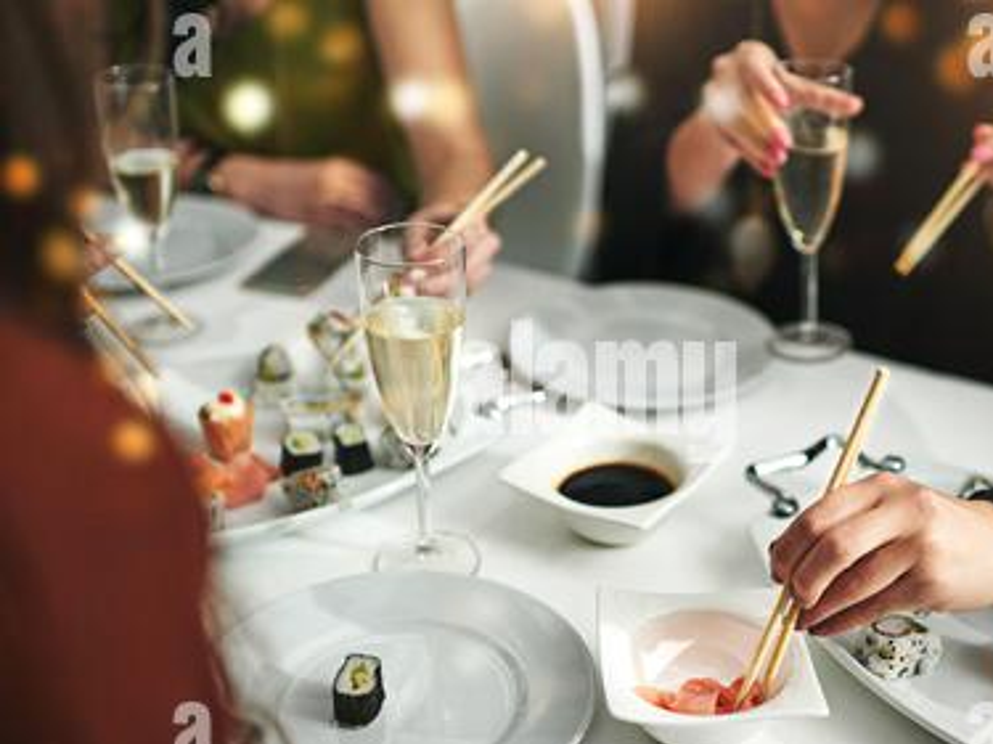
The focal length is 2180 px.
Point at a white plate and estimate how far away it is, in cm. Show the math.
Pixel: (435, 684)
Opposite edges: (231, 676), (594, 692)
Size in the image = √((594 - 231)² + (692 - 676)²) = 363 px
Real size ≈ 20.1 cm
Depth = focal length × real size / size in the image = 2180 × 20.1 / 363 = 120.7 cm
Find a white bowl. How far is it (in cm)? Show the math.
Pixel: (695, 655)
Opposite edges: (599, 636), (824, 697)
Size in the image = √((824 - 599)² + (697 - 636)²) = 233 px
Real size ≈ 12.9 cm
Depth = focal length × real size / size in the image = 2180 × 12.9 / 233 = 120.7 cm
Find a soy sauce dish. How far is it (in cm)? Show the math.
Pixel: (613, 475)
Opposite edges: (504, 480), (721, 459)
Size in the image = √((721 - 504)² + (480 - 459)²) = 218 px
Real size ≈ 13.7 cm
Depth = focal length × real size / size in the image = 2180 × 13.7 / 218 = 137.0 cm
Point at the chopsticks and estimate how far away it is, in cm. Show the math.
Pixel: (787, 602)
Opposite edges: (737, 708), (885, 369)
Size in the image = √((885 - 737)² + (708 - 369)²) = 370 px
Real size ≈ 19.7 cm
Depth = focal length × real size / size in the image = 2180 × 19.7 / 370 = 116.1 cm
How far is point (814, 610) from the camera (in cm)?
116.4
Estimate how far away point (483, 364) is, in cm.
154.0
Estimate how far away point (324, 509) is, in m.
1.339
